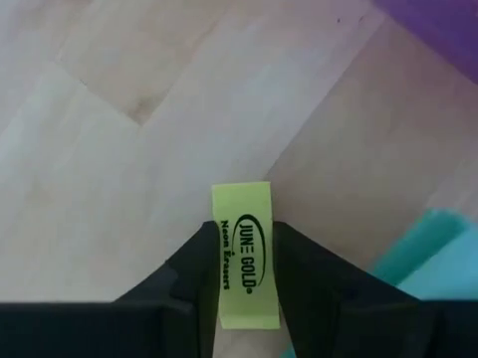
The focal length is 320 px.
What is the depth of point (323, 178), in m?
0.11
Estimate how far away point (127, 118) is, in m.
0.12
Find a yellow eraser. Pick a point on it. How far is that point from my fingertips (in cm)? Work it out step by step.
Where the fingertips would meet: at (247, 238), depth ≈ 11.0 cm
Yellow eraser: at (242, 210), depth ≈ 10.6 cm
Forward = object depth - fingertip depth = 10.6 - 11.0 = -0.4 cm
Right of the fingertips ≈ -0.2 cm
Down from the fingertips ≈ -1.0 cm
Distance = sqrt(forward^2 + right^2 + down^2) = sqrt((-0.4)^2 + (-0.2)^2 + (-1.0)^2) = 1.1 cm
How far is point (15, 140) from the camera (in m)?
0.13
